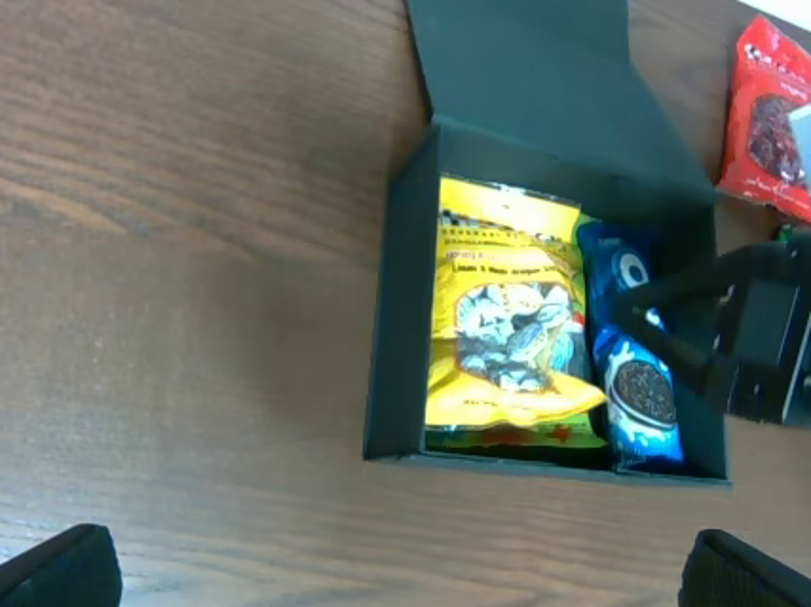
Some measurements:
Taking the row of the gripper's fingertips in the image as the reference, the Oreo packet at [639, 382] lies above it.
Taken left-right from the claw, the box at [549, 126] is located 9.4 cm to the right.
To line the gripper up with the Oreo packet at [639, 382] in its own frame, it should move 15.1 cm to the right and 11.8 cm down.
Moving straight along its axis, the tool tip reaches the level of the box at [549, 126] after 32.5 cm.
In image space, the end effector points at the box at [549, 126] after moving up.
